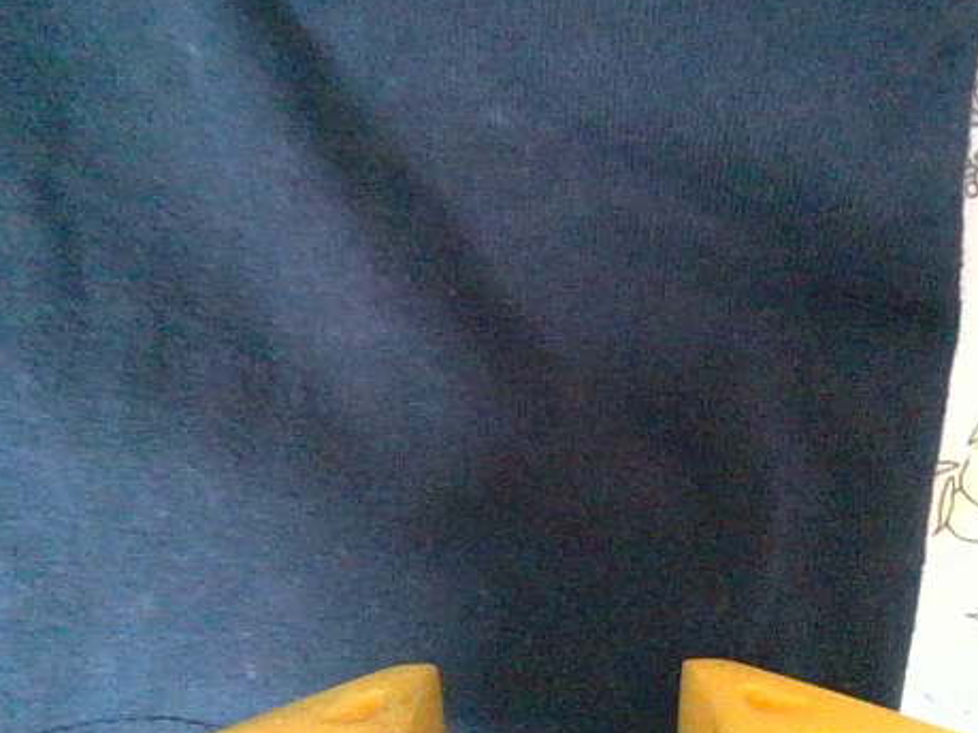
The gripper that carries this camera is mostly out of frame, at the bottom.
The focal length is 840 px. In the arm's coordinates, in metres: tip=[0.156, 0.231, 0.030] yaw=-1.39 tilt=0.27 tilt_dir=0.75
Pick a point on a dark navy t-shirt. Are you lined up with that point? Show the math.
Dark navy t-shirt: at (390, 267)
Going straight down, the gripper lands at: (577, 633)
Error right in the image ~ -0.023 m
Error up in the image ~ 0.047 m
Image right, in the arm's axes = (cos(yaw), sin(yaw)) = (cos(-1.39), sin(-1.39)) = (0.180, -0.984)
Image up, in the arm's axes = (-sin(yaw), cos(yaw)) = (0.984, 0.180)
Move = error right * image right + error up * image up = -0.023 * (0.180, -0.984) + 0.047 * (0.984, 0.180) = (0.042, 0.031) m
Target = tip + move = (0.156, 0.231) + (0.042, 0.031) = (0.198, 0.262) m
Length of the move = sqrt(0.042**2 + 0.031**2) = 0.052 m
Lined up (within 0.02 m)? 0.052 >= 0.02, so no
